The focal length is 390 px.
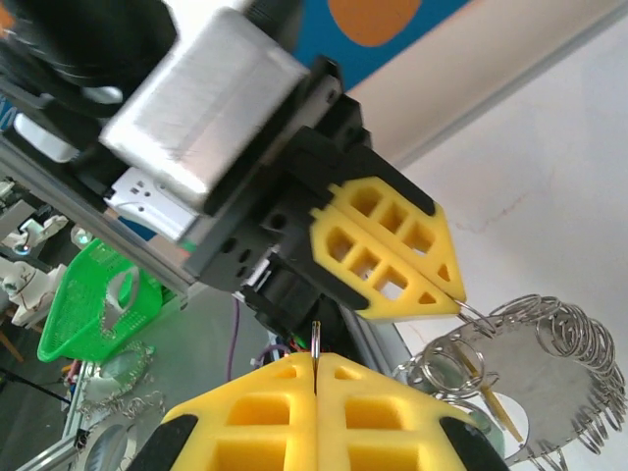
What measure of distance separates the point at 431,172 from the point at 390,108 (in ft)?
0.541

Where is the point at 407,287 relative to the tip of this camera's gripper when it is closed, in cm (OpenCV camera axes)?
(3.2, -1.5, 4.2)

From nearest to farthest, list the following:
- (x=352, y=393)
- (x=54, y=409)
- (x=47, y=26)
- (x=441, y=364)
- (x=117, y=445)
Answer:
(x=352, y=393) < (x=47, y=26) < (x=441, y=364) < (x=117, y=445) < (x=54, y=409)

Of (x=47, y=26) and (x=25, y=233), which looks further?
(x=25, y=233)

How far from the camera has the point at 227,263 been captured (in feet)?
0.479

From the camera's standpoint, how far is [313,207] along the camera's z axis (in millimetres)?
139

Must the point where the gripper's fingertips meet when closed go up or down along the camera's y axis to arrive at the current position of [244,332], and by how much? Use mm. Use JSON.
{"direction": "down", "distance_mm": 120}

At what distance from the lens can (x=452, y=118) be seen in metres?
0.721

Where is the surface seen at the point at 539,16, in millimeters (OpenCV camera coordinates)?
(401, -387, 673)

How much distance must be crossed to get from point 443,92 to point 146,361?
2.405 ft

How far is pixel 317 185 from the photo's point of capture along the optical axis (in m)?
0.138

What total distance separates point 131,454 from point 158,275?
31.4 centimetres

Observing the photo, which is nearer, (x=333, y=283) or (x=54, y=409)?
(x=333, y=283)

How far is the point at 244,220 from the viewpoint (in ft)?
0.456

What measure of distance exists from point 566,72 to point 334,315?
1.694ft

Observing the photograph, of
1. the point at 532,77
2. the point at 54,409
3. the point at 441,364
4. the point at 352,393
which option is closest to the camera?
the point at 352,393

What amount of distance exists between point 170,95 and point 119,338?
77.0 cm

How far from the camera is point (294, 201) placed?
140 mm

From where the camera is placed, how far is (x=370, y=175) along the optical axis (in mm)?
141

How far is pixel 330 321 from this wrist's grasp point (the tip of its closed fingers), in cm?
38.3

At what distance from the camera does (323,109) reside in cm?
15.9

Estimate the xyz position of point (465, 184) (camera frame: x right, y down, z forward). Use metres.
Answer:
(0.220, -0.073, 0.552)

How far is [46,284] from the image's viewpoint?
3.740 ft

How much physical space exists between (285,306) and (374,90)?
0.437 m

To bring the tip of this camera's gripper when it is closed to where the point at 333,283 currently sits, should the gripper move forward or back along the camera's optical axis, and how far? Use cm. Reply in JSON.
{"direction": "forward", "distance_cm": 4.1}

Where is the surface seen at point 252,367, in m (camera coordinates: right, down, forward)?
(-0.085, 0.189, 0.553)

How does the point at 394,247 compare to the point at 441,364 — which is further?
the point at 441,364
